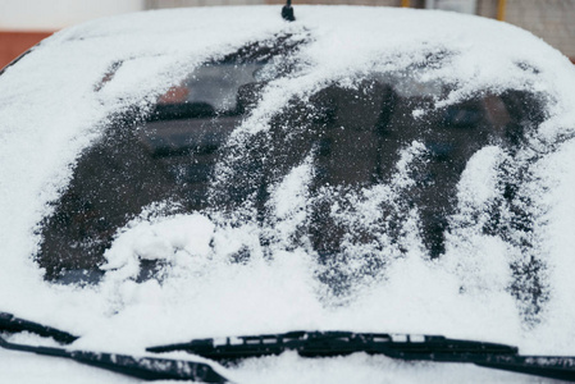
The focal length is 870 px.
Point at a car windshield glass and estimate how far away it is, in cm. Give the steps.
Pixel: (305, 154)
Endpoints: (55, 204), (524, 138)
Apparent size = sqrt((524 - 55)^2 + (204 - 138)^2) = 474 px
True size: about 90.0 cm
Distance from the camera = focal length * true size / apparent size = 870 * 90.0 / 474 = 165.2 cm
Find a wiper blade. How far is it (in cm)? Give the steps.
Pixel: (338, 344)
Endpoints: (146, 350), (515, 347)
Apparent size = sqrt((515 - 146)^2 + (350 - 347)^2) = 369 px
True size: about 57.6 cm
Distance from the camera = focal length * true size / apparent size = 870 * 57.6 / 369 = 135.8 cm
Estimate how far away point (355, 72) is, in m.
1.85
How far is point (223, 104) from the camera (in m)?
1.79
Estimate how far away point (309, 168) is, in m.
1.65
